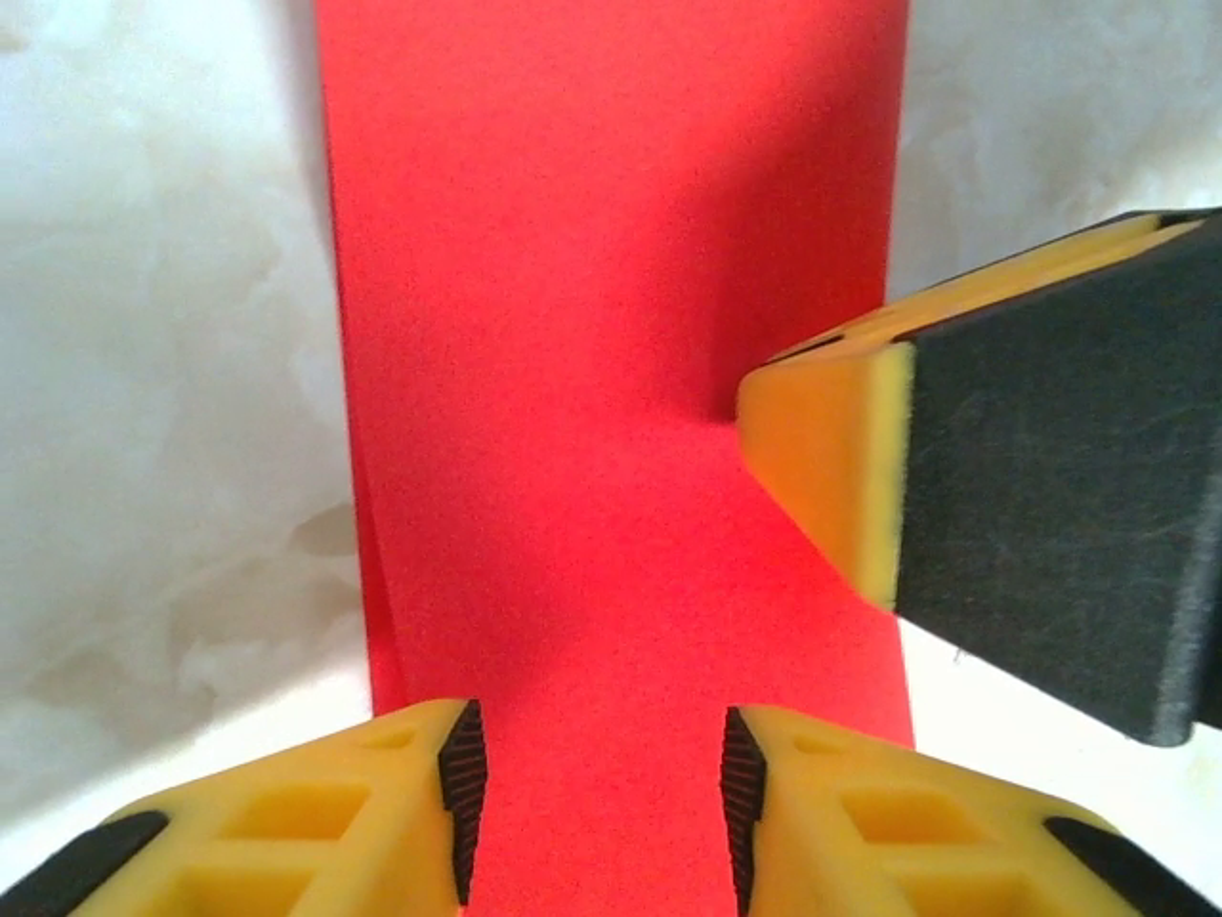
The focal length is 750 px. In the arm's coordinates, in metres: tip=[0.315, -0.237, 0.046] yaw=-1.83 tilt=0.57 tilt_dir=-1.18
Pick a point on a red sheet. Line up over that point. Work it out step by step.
Red sheet: at (604, 201)
Spot straight below the gripper: (511, 652)
Gap right in the picture ≈ 0.015 m
Gap up in the picture ≈ 0.072 m
Picture right, in the arm's axes = (cos(yaw), sin(yaw)) = (cos(-1.83), sin(-1.83)) = (-0.256, -0.967)
Picture up, in the arm's axes = (-sin(yaw), cos(yaw)) = (0.967, -0.256)
Move = gap right × picture right + gap up × picture up = 0.015 × (-0.256, -0.967) + 0.072 × (0.967, -0.256) = (0.066, -0.033) m
New position = tip + move = (0.315, -0.237) + (0.066, -0.033) = (0.381, -0.270) m
Distance to move = √(0.066² + (-0.033)²) = 0.074 m
Already lined up (within 0.02 m)? 0.074 ≥ 0.02, so no
